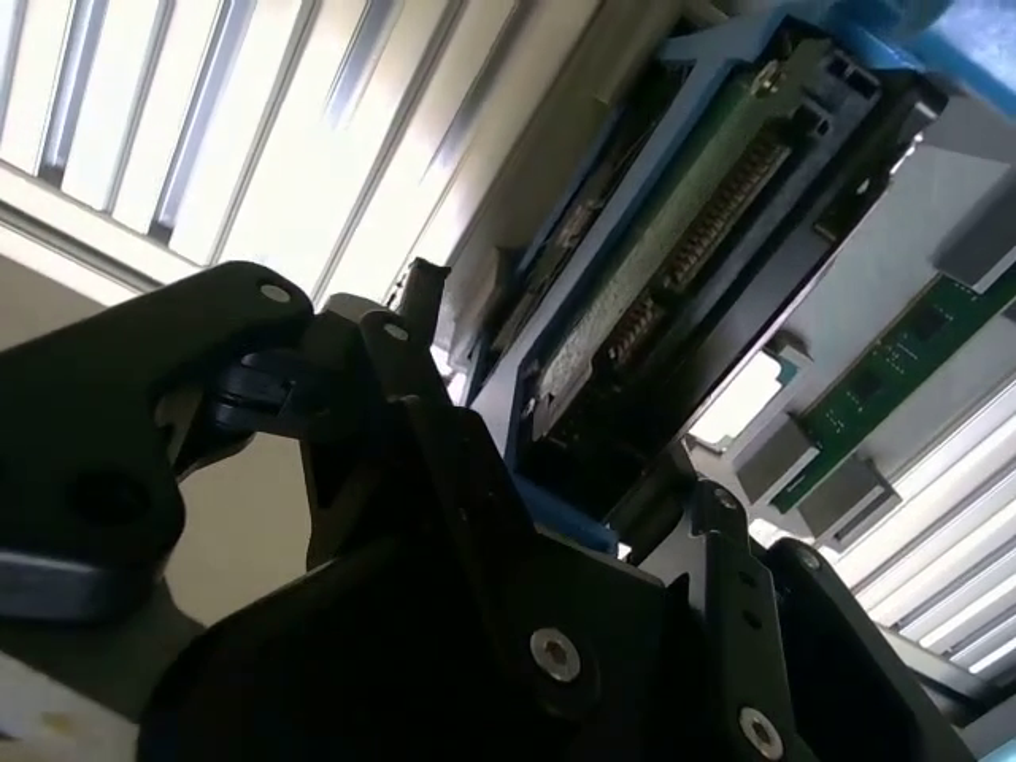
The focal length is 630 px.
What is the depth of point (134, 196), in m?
0.236
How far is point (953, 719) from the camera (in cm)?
35.9
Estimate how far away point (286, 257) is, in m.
0.244
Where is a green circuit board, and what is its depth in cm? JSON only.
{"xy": [943, 318], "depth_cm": 22.1}
